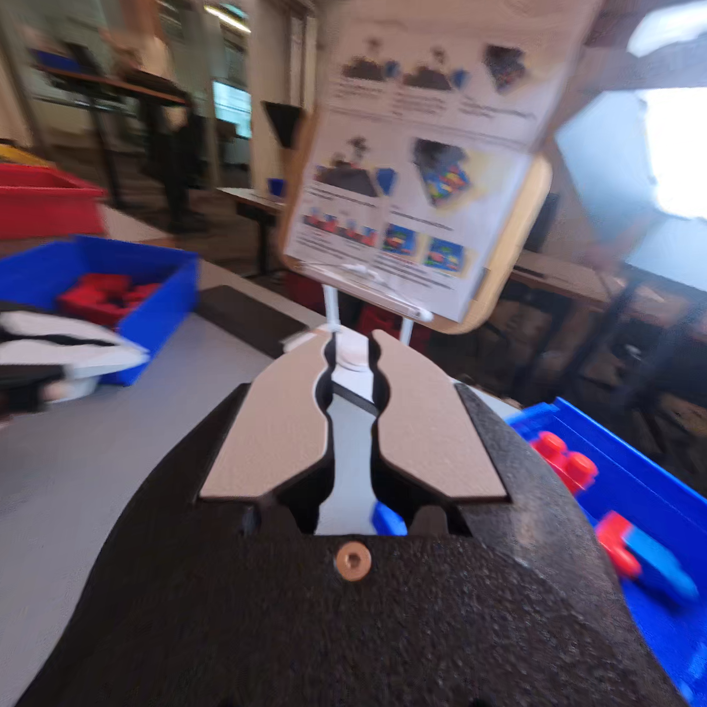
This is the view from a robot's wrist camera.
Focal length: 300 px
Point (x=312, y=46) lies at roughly 409.5 cm from the camera.
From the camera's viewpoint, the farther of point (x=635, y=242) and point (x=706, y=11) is point (x=635, y=242).
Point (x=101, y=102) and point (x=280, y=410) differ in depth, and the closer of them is point (x=280, y=410).
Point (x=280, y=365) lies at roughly 10.3 cm from the camera.
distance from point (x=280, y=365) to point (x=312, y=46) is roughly 585.0 cm
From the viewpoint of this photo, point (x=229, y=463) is 7.0 cm away.
